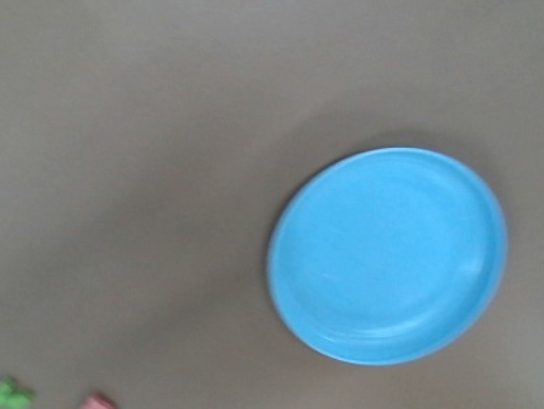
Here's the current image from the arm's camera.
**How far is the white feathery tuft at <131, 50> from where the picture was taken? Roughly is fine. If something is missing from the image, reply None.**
None

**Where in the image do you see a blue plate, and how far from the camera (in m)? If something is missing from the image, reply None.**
<388, 256>, 0.48 metres

